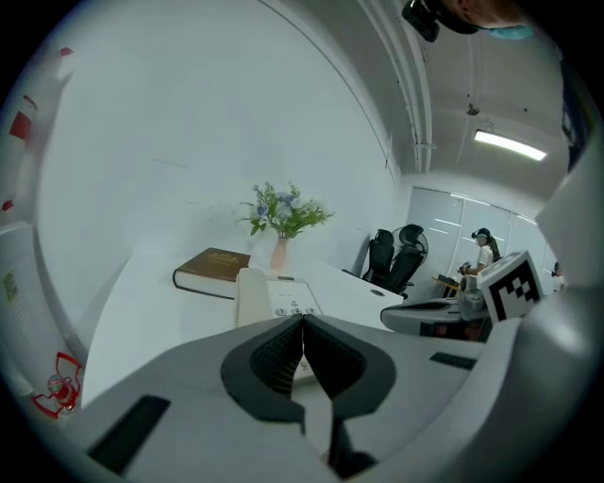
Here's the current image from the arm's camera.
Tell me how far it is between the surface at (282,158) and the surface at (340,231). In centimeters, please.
75 cm.

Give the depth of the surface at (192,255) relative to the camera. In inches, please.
18 in.

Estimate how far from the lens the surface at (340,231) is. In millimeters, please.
1165 mm.

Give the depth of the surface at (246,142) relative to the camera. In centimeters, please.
48 cm.

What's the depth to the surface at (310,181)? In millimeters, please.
776 mm.

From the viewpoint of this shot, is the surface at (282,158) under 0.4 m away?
No.

